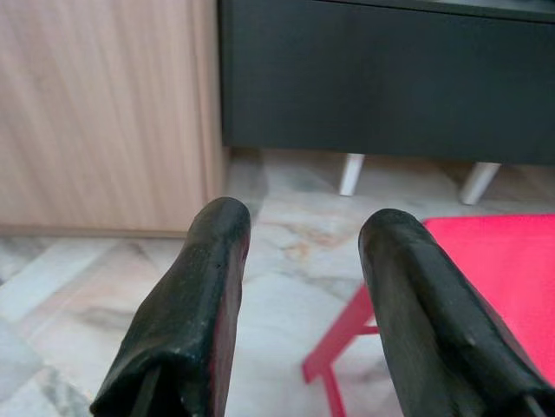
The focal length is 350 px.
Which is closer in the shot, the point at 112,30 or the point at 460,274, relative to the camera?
the point at 460,274

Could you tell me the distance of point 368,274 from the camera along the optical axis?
3.94 inches

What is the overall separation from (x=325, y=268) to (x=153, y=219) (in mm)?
416

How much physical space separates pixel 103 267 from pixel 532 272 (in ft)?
2.630

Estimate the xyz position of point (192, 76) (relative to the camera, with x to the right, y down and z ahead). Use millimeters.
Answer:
(-138, -204, 551)

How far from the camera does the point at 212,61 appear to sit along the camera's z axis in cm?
61.7

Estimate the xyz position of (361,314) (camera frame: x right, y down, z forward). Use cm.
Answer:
(10.5, 14.0, 46.7)

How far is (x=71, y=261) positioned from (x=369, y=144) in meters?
0.745

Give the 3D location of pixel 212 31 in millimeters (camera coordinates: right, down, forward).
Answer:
(-117, -299, 600)

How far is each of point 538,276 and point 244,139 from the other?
631mm

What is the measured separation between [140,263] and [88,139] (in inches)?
12.66

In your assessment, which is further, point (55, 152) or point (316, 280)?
point (316, 280)

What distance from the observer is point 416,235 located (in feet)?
0.274

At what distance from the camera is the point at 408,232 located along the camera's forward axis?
8.7 cm

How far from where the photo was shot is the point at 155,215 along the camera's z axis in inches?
29.95

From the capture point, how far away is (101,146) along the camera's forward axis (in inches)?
25.00

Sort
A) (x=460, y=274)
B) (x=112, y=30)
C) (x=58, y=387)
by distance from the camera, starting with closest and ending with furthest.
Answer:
1. (x=460, y=274)
2. (x=112, y=30)
3. (x=58, y=387)

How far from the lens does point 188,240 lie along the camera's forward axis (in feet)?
0.270

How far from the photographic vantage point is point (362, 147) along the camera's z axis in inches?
33.44

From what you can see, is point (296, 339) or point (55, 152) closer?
point (55, 152)

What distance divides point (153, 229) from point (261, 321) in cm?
31.2

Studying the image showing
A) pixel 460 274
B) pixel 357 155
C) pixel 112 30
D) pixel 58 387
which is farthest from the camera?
pixel 357 155

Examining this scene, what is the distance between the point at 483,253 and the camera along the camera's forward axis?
1.162 feet
